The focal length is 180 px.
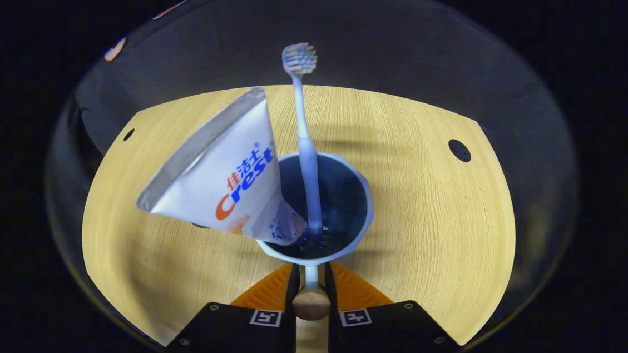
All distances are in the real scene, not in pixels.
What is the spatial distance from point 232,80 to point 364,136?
316 millimetres

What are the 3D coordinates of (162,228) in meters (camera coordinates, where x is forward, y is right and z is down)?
(0.179, -0.223, 0.081)

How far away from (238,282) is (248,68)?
0.41m

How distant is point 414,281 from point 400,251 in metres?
0.05

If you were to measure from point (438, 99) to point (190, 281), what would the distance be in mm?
552

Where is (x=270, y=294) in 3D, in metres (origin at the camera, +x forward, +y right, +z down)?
(0.082, -0.025, 0.079)

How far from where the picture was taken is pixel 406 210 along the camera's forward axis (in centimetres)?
19.4

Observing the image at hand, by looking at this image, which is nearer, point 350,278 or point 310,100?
point 350,278

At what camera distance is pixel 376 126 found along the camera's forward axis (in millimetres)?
266

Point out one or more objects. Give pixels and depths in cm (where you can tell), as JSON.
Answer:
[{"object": "toothbrush", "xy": [302, 122]}, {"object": "wooden desktop", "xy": [429, 216], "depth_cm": 18.9}, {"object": "pale blue cup", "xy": [360, 227]}, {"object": "white toothpaste tube", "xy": [228, 172]}, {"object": "coaster", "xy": [199, 226]}]

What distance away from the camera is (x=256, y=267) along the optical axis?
16.3 cm

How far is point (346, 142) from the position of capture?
0.25m

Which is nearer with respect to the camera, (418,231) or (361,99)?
(418,231)

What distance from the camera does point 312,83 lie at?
32.2 cm

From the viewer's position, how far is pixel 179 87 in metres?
0.31

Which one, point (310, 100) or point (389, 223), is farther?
point (310, 100)

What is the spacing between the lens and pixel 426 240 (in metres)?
0.17

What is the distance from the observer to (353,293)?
3.27 inches
